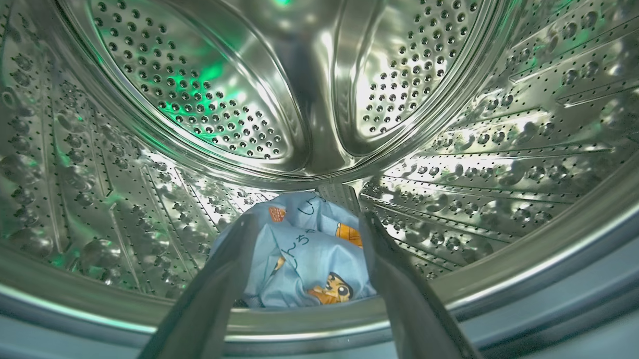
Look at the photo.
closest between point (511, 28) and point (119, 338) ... Point (119, 338).
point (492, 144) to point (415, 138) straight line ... 94 millimetres.
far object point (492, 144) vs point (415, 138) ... Point (415, 138).
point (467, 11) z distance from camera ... 275 millimetres.
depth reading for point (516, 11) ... 255 millimetres.
